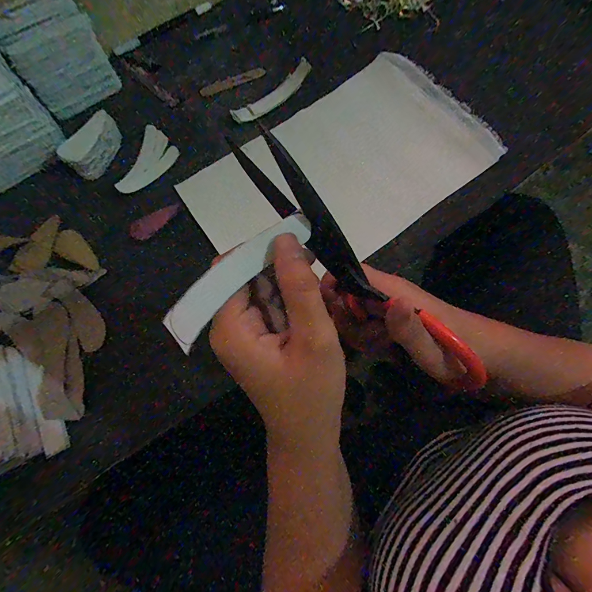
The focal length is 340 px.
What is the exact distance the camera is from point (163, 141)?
1.309ft

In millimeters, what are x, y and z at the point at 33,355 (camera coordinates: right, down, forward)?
(-257, 58, 331)

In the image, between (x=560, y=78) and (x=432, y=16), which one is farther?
(x=432, y=16)

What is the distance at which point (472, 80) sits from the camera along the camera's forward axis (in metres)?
0.389

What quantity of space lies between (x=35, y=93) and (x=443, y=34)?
492 mm

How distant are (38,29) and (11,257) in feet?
0.794

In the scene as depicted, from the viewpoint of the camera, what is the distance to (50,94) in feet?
1.266

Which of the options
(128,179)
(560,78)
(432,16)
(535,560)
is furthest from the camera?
(432,16)

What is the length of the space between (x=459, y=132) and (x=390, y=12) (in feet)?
0.649

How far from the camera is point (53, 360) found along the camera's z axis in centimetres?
33.1

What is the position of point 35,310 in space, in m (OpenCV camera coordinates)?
(-0.261, 0.014, 0.340)

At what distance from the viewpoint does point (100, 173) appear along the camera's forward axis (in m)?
0.385

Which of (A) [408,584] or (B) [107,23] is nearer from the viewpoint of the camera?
(A) [408,584]

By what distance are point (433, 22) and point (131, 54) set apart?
1.304 ft

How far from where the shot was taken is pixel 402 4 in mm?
448

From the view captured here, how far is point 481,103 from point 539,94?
0.254 feet

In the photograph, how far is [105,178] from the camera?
386 millimetres

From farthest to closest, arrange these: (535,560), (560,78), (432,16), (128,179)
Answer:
(432,16), (128,179), (560,78), (535,560)

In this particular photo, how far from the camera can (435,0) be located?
17.80 inches

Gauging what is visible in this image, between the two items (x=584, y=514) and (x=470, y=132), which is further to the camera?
(x=470, y=132)

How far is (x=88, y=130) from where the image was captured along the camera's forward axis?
1.210ft

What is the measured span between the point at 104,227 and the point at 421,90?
1.337 ft

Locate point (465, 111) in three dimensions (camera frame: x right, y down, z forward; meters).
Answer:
(0.199, -0.217, 0.398)
